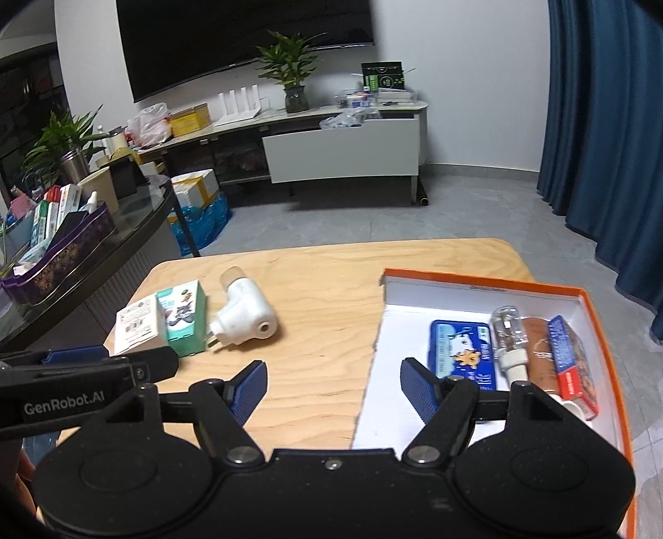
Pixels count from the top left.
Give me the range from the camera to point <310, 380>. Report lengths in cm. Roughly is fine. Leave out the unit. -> 28
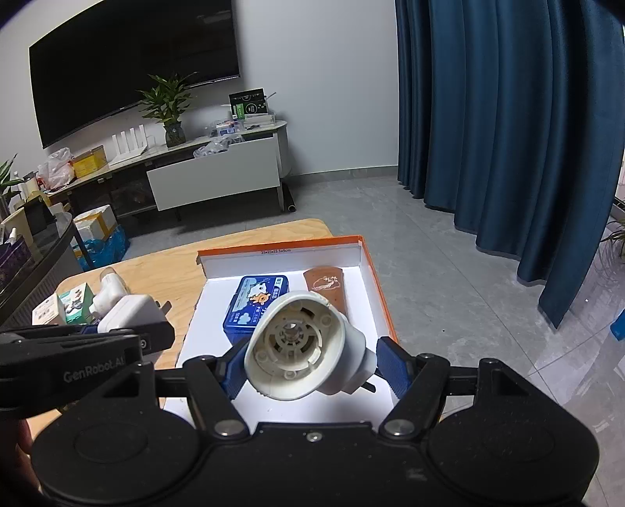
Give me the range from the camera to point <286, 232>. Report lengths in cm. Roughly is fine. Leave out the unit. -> 51
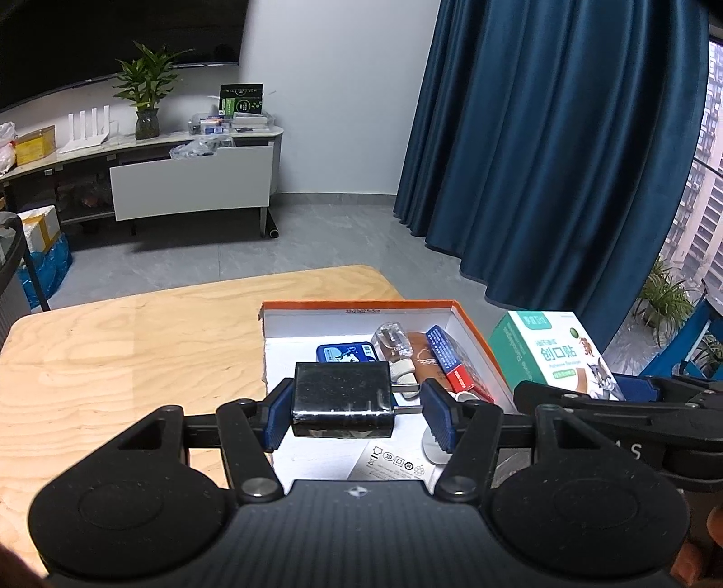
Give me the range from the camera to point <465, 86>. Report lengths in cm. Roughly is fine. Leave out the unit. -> 120
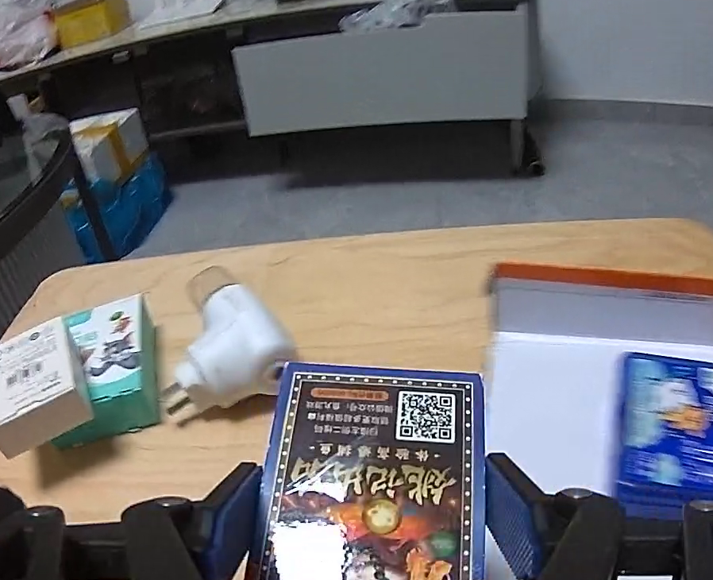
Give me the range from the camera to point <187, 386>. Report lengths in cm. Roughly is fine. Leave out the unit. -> 30
